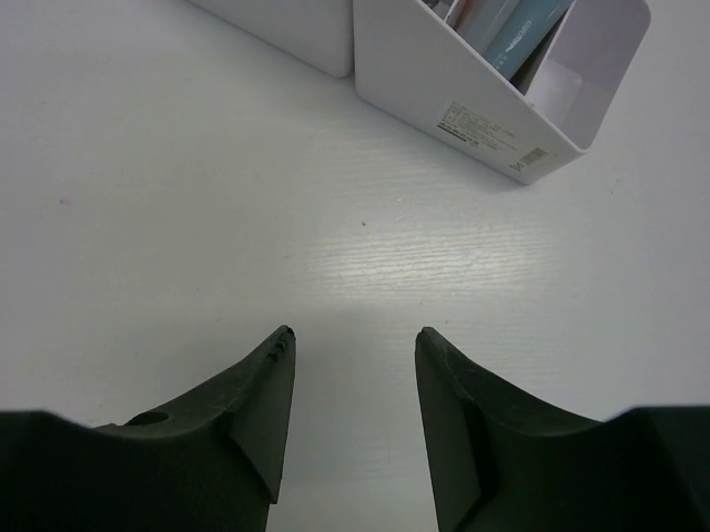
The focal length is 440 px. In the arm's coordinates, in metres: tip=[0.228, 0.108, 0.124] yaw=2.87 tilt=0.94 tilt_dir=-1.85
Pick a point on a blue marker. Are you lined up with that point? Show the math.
Blue marker: pixel (534, 17)
Spot straight below the gripper: (354, 325)
Gap right in the image ~ 0.089 m
Gap up in the image ~ 0.154 m
Image right, in the arm's axes = (cos(yaw), sin(yaw)) = (cos(2.87), sin(2.87)) = (-0.963, 0.268)
Image up, in the arm's axes = (-sin(yaw), cos(yaw)) = (-0.268, -0.963)
Move = gap right * image right + gap up * image up = 0.089 * (-0.963, 0.268) + 0.154 * (-0.268, -0.963) = (-0.127, -0.124) m
New position = tip + move = (0.228, 0.108) + (-0.127, -0.124) = (0.101, -0.016) m
Distance to move = sqrt((-0.127)**2 + (-0.124)**2) = 0.177 m
Lined up (within 0.02 m)? 0.177 >= 0.02, so no
